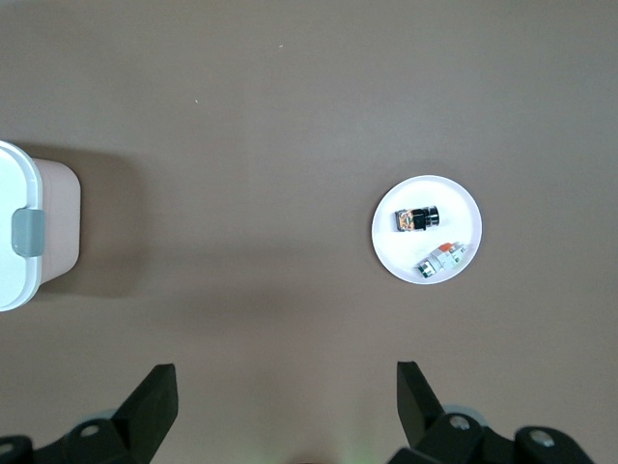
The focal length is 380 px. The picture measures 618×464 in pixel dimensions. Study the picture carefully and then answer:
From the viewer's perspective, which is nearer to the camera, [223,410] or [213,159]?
[213,159]

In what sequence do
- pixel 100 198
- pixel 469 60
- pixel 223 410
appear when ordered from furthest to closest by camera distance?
1. pixel 223 410
2. pixel 100 198
3. pixel 469 60

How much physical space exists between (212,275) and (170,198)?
0.152 metres

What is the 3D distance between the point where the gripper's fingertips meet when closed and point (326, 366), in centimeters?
54.9

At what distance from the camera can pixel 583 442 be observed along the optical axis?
69.0 centimetres

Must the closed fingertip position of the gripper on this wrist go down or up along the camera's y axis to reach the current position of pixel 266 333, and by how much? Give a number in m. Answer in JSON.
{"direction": "down", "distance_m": 0.120}

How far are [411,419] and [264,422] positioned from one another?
65.2 cm

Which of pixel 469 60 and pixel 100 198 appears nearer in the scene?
pixel 469 60

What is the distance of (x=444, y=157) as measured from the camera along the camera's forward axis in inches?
24.79

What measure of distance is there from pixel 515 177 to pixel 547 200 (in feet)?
0.232

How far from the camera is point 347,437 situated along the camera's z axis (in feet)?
2.289

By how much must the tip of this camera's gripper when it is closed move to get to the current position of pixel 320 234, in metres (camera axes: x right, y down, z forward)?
(0.026, -0.058, 0.486)

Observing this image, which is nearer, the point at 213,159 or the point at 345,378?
the point at 213,159

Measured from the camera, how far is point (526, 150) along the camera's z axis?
0.625 m

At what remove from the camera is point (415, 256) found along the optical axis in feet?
2.127

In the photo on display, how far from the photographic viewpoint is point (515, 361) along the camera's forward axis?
67.2cm

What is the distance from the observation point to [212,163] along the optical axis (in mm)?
638

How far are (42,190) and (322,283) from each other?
44.3 cm

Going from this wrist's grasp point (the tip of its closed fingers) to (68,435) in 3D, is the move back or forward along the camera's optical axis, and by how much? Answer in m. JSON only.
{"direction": "back", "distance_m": 0.060}

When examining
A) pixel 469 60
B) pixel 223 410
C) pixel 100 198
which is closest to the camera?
pixel 469 60

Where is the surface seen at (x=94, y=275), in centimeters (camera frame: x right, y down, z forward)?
(-39.1, 7.6, 66.8)

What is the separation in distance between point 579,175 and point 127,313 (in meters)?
0.827

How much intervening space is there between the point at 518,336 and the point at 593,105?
1.351ft

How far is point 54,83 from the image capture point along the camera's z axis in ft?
2.054

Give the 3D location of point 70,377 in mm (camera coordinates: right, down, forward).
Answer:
(-451, 270, 694)

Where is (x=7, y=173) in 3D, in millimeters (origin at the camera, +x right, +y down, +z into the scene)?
(-401, -79, 489)

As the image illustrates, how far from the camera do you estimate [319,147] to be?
0.632 meters
